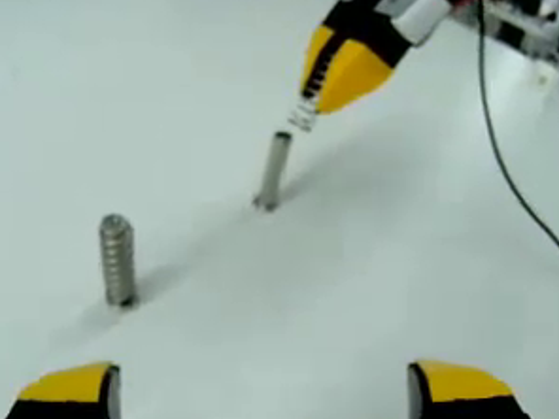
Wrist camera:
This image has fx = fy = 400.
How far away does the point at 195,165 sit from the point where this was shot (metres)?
Roughly 0.295 m.
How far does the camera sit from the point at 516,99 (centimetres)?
Estimated at 70.4 cm.
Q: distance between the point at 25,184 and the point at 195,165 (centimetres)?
It comes to 12.7 cm.
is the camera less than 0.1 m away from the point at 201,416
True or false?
false
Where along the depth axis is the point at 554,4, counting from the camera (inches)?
Close to 165.3 in.
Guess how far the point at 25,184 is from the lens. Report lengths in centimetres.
Roughly 23.4 cm from the viewpoint.
